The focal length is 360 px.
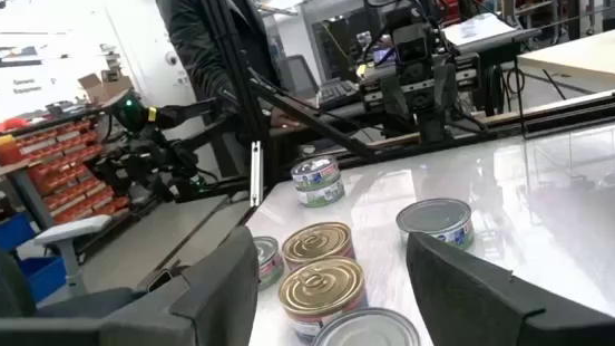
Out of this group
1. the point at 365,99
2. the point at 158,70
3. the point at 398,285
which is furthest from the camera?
the point at 158,70

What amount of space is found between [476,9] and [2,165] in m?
2.786

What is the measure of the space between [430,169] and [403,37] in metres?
0.232

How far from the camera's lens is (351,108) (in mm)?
1069

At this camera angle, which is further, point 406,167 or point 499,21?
point 499,21

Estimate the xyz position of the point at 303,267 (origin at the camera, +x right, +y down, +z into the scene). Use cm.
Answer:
(-0.4, 10.2, 38.5)

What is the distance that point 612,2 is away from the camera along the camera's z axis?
3.476 meters

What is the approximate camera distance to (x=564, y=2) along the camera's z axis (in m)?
3.723

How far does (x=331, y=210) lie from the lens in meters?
0.605

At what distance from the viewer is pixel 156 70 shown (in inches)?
141.61

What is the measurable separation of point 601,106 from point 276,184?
0.640 meters

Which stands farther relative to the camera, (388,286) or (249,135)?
(249,135)

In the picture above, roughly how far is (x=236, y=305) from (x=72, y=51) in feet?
12.990

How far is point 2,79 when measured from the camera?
111.14 inches

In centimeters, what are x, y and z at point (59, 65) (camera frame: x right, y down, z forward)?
(-220.3, -95.4, 314.2)

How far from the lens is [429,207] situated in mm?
457

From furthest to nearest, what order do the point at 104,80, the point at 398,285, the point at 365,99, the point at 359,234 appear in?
the point at 104,80 → the point at 365,99 → the point at 359,234 → the point at 398,285

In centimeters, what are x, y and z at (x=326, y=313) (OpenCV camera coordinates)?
(1.7, 12.3, 31.1)

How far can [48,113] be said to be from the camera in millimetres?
2885

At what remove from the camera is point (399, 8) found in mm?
596

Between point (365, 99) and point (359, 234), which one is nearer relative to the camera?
point (359, 234)

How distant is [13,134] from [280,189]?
2.708 m

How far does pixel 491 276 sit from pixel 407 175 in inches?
23.31
